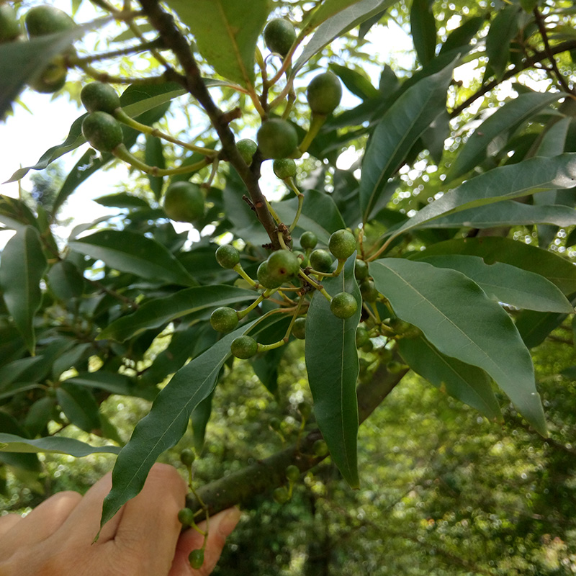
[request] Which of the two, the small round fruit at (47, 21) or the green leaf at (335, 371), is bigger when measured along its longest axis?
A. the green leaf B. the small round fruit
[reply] A
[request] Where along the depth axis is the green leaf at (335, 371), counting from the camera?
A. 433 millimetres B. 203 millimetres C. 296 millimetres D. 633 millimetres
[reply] B
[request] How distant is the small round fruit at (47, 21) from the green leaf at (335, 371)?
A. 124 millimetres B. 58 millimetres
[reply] A
